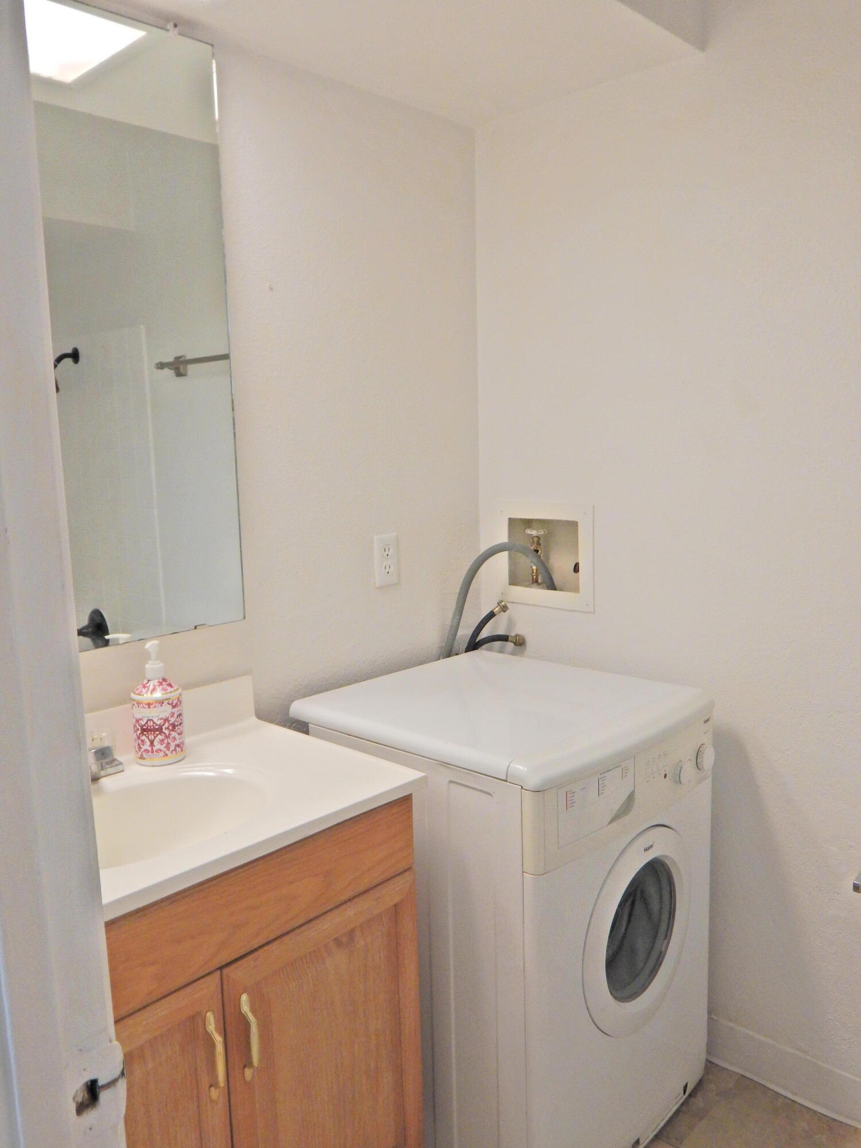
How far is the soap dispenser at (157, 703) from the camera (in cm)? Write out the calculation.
Opposite edges: (153, 640), (160, 765)
Physical size: about 21.4 cm
Size in pixels = sqrt((160 - 153)^2 + (765 - 640)^2) = 125 px
Focal length: about 930 px
Depth = focal length * physical size / size in pixels = 930 * 21.4 / 125 = 159.2 cm
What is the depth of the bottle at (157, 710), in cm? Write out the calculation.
Opposite edges: (152, 640), (160, 765)
Physical size: about 21.3 cm
Size in pixels = sqrt((160 - 152)^2 + (765 - 640)^2) = 125 px
Depth = focal length * physical size / size in pixels = 930 * 21.3 / 125 = 158.5 cm
